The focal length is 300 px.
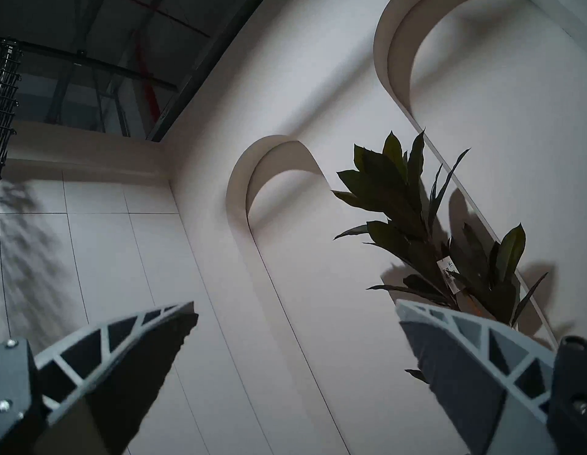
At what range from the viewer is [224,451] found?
157.9 cm

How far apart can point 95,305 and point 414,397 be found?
5.834ft

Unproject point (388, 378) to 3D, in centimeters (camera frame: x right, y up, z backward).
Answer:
(50.0, -79.8, -150.0)

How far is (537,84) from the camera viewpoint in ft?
3.492

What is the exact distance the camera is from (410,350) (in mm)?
1425

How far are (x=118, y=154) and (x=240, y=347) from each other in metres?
1.680

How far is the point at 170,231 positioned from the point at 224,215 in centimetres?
46.6

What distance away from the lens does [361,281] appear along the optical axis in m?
1.600

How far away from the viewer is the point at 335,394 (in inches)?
67.31

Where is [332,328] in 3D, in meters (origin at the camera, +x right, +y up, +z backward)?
(0.224, -0.591, -1.721)

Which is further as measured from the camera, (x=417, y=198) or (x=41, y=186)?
(x=41, y=186)

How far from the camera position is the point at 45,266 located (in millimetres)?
1481

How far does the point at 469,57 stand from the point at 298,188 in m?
1.152

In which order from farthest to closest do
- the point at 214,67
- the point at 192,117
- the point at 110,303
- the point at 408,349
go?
the point at 192,117
the point at 214,67
the point at 110,303
the point at 408,349

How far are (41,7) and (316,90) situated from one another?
3.292 m

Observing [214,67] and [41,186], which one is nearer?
[41,186]

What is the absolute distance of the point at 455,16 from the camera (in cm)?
126.0

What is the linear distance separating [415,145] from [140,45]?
370.0 cm

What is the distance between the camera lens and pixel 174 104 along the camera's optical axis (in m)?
2.319

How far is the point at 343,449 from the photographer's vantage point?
1642mm

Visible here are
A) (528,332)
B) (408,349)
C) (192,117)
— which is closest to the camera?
(528,332)

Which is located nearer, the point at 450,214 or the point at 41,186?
the point at 450,214

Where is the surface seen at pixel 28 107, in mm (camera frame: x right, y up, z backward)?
(-3159, 1412, -2976)
